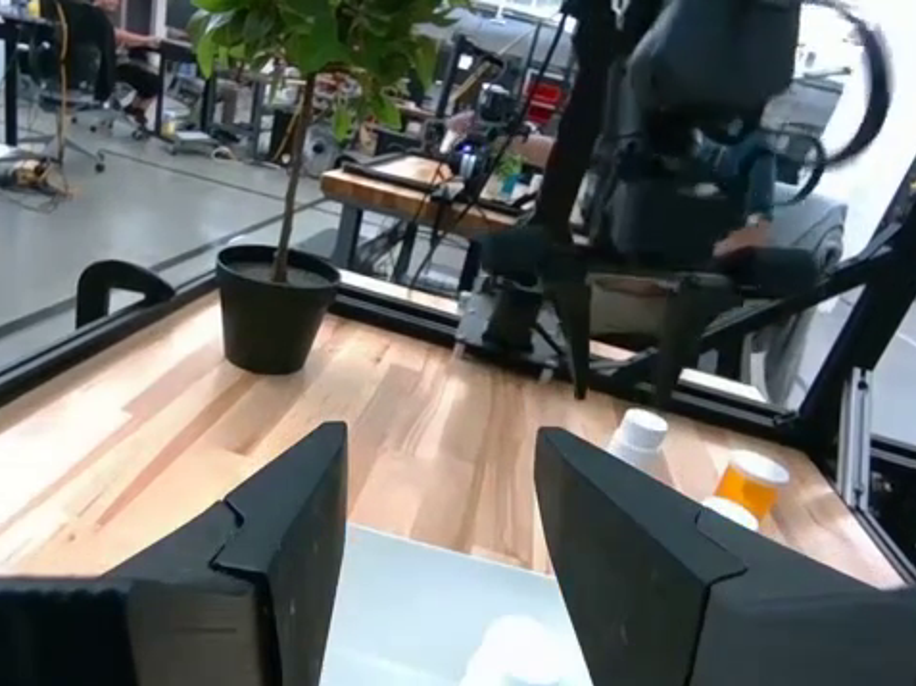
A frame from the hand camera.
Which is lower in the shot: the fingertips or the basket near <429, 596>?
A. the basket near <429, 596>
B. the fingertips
A
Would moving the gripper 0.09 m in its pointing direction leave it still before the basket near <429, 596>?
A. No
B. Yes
B
